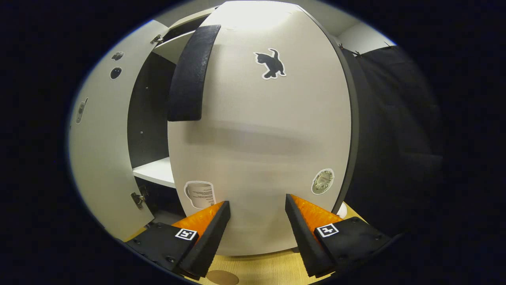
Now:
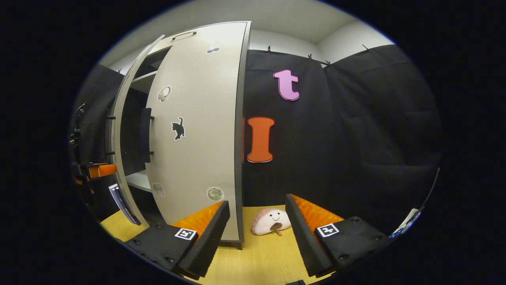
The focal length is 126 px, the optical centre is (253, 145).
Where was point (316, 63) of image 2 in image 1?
[348, 52]
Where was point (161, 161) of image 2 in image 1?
[226, 122]
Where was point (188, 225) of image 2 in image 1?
on the gripper
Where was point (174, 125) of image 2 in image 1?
[263, 55]
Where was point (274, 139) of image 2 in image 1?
hidden
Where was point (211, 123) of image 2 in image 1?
[325, 69]
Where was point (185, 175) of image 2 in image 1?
[283, 151]
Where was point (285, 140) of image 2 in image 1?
hidden
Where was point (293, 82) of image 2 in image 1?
hidden
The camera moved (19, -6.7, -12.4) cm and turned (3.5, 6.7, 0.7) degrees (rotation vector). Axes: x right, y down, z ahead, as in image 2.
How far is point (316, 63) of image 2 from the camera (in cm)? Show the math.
In image 1: (348, 52)
Lens distortion: too large to triangulate
Depth by eye: about 85.6 cm
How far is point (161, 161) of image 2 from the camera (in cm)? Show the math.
In image 1: (226, 122)
Lens distortion: too large to triangulate
Depth by eye: about 26.1 cm
